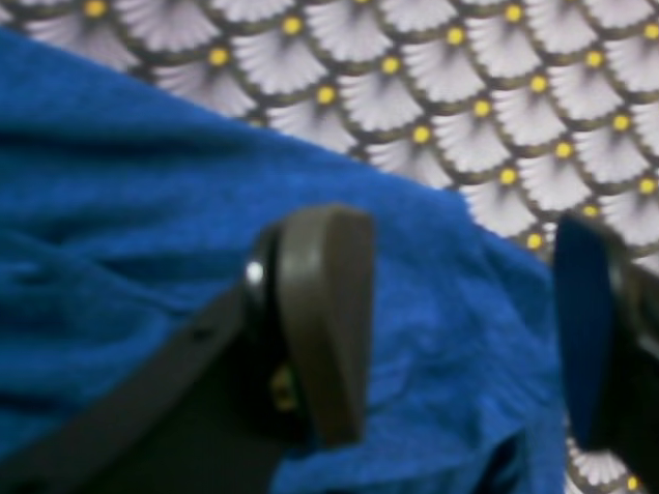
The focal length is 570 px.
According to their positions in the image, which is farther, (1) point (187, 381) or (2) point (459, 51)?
(2) point (459, 51)

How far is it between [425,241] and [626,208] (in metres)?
0.090

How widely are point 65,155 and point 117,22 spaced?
47mm

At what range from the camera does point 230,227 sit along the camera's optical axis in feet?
0.675

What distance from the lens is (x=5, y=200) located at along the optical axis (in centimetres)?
20.4

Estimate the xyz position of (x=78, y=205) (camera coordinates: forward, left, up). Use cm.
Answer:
(20.5, 7.7, 1.2)

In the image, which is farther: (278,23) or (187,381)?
(278,23)

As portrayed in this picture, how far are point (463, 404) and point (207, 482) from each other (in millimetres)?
129

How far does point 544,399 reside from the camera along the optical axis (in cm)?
18.2

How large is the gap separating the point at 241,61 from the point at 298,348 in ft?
0.483

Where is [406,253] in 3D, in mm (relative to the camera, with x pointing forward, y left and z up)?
(204, -28, -2)

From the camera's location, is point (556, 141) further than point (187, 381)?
Yes

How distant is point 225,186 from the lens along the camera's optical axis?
8.19 inches

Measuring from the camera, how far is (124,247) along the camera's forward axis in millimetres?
205

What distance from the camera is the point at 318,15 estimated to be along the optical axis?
21.5 centimetres

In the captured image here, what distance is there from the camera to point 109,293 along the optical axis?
0.197 metres

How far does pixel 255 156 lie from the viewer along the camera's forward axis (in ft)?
0.685

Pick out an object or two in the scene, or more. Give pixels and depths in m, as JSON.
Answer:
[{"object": "T-shirt", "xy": [5, 230], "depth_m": 0.201}]
